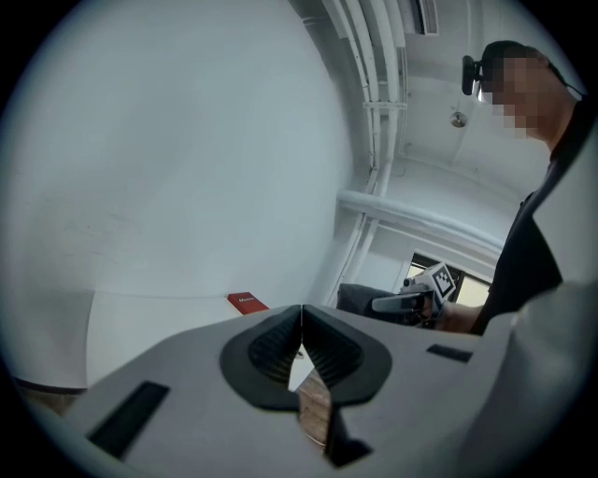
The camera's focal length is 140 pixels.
1. What depth would a depth sensor at the camera report for pixel column 291, row 288?
Roughly 1.40 m.
2. Is pixel column 361, row 161 in excess of 1 m from the lens?
Yes.
3. What is the distance between the camera and pixel column 363, row 163?
Looks like 1.95 m.
